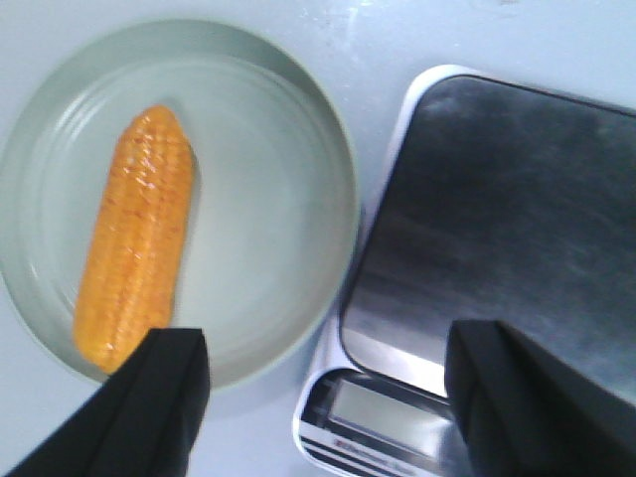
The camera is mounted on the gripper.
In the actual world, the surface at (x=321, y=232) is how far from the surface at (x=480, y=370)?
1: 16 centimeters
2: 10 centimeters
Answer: 1
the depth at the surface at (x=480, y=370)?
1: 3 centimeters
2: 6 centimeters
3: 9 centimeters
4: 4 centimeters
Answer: 3
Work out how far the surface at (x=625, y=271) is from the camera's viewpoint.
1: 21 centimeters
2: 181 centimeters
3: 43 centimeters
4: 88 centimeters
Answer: 1
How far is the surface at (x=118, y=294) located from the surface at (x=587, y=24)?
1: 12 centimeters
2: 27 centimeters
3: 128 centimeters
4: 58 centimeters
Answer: 2
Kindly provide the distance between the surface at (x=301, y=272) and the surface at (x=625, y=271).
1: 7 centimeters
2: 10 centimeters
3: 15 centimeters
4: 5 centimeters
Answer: 3
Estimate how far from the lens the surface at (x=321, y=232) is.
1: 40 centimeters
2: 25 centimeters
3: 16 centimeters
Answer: 2
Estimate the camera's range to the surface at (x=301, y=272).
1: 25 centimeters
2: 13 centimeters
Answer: 1
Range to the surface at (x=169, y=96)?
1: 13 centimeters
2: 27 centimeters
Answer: 2
